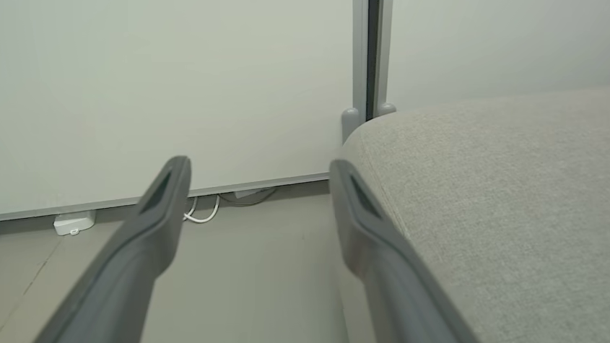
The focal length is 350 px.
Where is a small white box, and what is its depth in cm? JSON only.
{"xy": [71, 222], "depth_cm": 88.6}
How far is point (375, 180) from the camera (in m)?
0.39
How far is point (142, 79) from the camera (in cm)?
71.3
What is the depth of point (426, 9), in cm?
66.5
